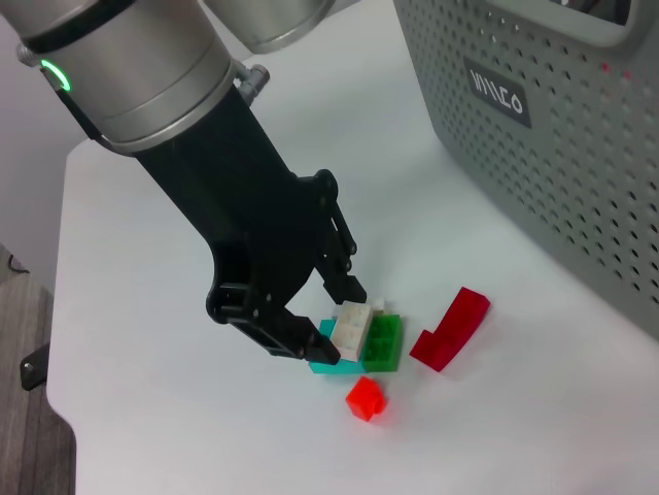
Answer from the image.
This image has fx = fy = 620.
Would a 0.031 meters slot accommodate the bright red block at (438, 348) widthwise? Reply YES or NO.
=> YES
